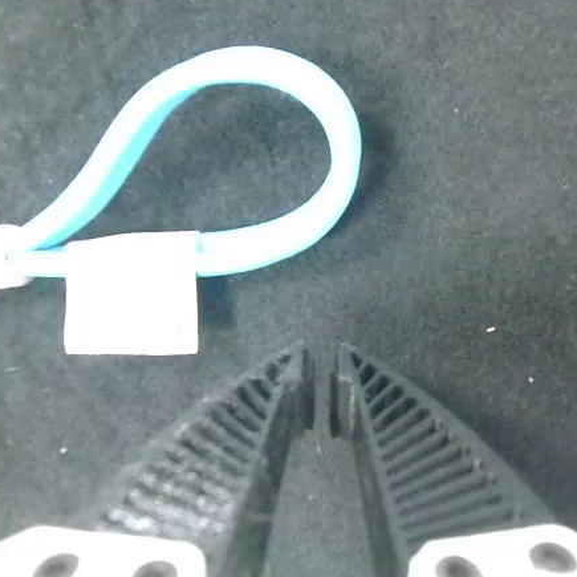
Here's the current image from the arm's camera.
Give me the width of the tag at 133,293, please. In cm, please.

2.9

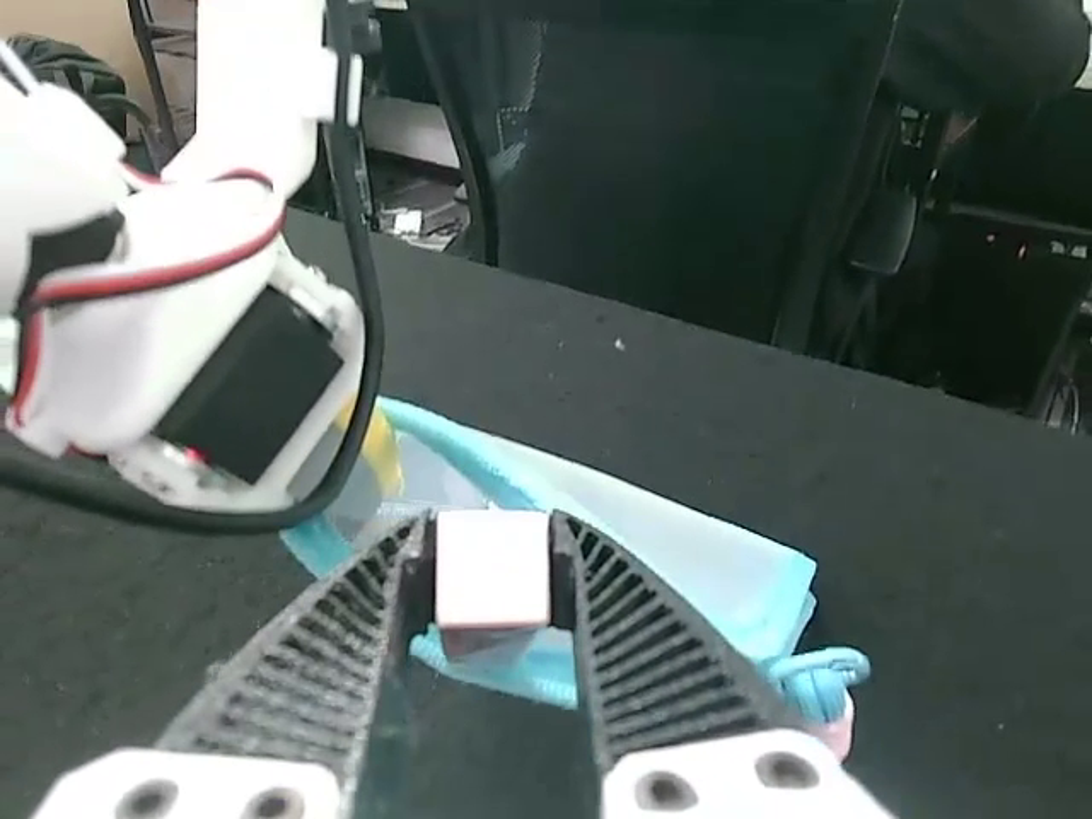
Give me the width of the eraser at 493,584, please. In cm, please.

1.7

